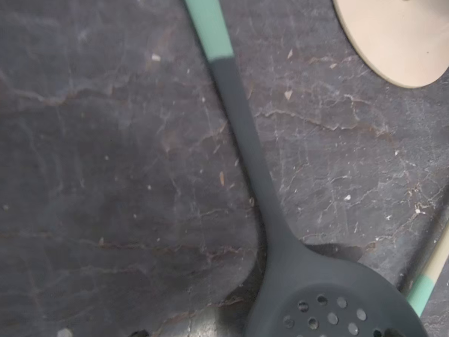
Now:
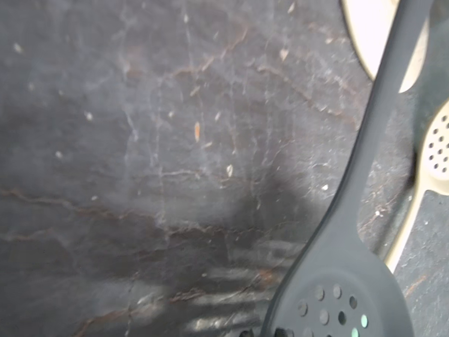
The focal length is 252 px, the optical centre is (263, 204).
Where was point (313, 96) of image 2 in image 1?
[323, 120]
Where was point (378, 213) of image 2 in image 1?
[419, 211]
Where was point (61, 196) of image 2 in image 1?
[139, 242]
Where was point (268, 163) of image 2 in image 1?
[285, 188]
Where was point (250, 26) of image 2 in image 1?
[254, 84]
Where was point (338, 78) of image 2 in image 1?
[349, 95]
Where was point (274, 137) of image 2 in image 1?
[288, 166]
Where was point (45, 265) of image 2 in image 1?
[135, 286]
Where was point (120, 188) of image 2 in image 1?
[173, 230]
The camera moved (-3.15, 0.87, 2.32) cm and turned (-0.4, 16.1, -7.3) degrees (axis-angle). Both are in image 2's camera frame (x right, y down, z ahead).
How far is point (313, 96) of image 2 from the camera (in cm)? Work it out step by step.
Match in image 1: (323, 120)
Lens distortion: small, but non-square pixels can throw off triangulation
Depth ≈ 15.0 cm
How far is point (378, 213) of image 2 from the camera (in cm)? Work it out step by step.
Match in image 1: (419, 211)
Lens distortion: small
With the camera's turn undone = (419, 211) rotated by (0.4, -16.1, 7.3) degrees = (332, 222)
Shift in x = 332 − 378 = -46 px
Pixels from centre = 332 − 263 = 69 px
Depth = (focal length × move right − pixels from centre × move ahead) / shift = (252 × (-3.15) − 69 × 2.32) / (-46) = (-793.8 − 160.08) / (-46) = -953.88 / (-46) = 20.7 cm
